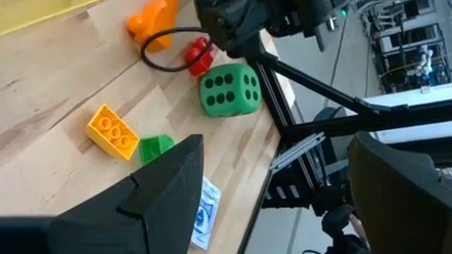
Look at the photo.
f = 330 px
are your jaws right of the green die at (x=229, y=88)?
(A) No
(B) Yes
(B)
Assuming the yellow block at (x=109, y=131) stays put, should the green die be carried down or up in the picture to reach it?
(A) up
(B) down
(B)
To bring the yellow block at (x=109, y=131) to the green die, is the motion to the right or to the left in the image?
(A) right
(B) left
(A)
